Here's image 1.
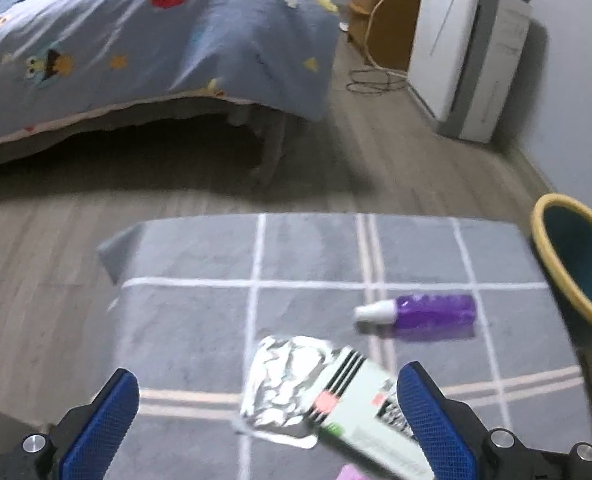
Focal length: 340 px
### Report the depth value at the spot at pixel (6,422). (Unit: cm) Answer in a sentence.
Seen from the camera, the spot at pixel (6,422) lies at a depth of 25.3cm.

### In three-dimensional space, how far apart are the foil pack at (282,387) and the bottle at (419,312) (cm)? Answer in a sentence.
The real-world distance between the foil pack at (282,387) and the bottle at (419,312) is approximately 14.4cm.

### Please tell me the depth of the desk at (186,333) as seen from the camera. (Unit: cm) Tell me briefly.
The desk at (186,333) sits 29.4cm from the camera.

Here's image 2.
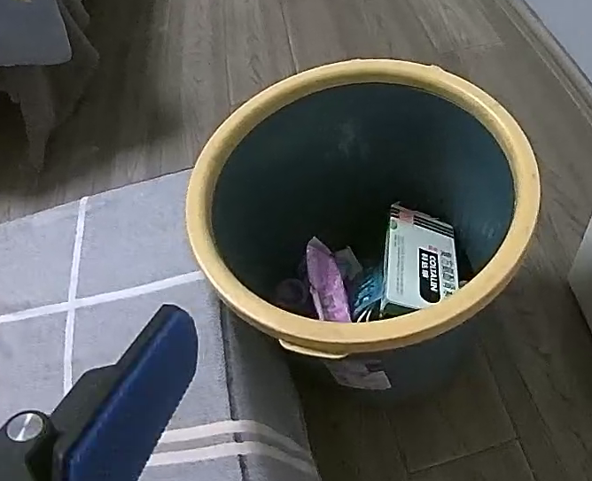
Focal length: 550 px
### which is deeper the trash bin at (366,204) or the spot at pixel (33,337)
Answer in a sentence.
From the camera's viewpoint, the farther of the trash bin at (366,204) and the spot at pixel (33,337) is the trash bin at (366,204).

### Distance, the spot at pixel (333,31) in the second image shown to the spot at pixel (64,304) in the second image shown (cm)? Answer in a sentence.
The spot at pixel (64,304) in the second image shown lies at a distance from the spot at pixel (333,31) in the second image shown of about 71.0cm.

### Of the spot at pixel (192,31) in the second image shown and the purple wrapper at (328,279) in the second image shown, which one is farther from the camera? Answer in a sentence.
Of the purple wrapper at (328,279) in the second image shown and the spot at pixel (192,31) in the second image shown, the more distant from the viewpoint is the spot at pixel (192,31) in the second image shown.

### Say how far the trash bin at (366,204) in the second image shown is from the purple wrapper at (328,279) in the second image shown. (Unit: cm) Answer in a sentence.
The trash bin at (366,204) in the second image shown and the purple wrapper at (328,279) in the second image shown are 11.1cm apart.

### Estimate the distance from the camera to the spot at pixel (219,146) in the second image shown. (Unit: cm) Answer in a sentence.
The depth of the spot at pixel (219,146) in the second image shown is 43.1cm.

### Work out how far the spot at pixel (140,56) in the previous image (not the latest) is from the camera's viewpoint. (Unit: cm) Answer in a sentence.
The depth of the spot at pixel (140,56) in the previous image (not the latest) is 59.0cm.

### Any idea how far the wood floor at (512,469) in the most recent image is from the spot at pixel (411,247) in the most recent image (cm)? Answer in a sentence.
A straight line from the wood floor at (512,469) in the most recent image to the spot at pixel (411,247) in the most recent image would be 25.1cm long.

